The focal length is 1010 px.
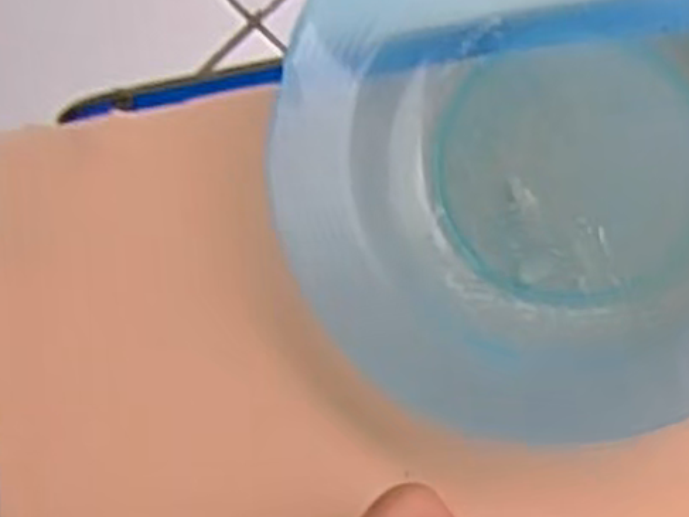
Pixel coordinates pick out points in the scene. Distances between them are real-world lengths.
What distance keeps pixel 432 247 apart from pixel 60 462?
0.102m

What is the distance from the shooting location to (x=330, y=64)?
0.787 ft

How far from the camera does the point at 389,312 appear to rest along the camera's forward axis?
234mm

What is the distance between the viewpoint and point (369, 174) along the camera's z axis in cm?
23.9

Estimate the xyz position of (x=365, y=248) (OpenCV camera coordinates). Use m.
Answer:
(0.005, -0.002, 0.236)

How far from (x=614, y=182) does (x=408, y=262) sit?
5.3cm

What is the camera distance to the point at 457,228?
0.796ft

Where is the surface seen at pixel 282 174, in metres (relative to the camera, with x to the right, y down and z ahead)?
(-0.012, -0.018, 0.235)

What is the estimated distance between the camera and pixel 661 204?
0.756ft

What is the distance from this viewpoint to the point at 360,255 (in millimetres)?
235

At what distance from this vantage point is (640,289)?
0.225 meters

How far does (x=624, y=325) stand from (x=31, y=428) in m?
0.143

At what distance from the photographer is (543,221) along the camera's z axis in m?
0.239

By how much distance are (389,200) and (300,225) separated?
21 millimetres

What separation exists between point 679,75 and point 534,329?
0.072 m

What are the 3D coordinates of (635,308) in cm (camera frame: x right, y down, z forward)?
(6.6, 1.1, 22.3)

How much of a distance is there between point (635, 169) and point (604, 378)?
0.174 ft

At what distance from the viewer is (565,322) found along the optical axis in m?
0.228
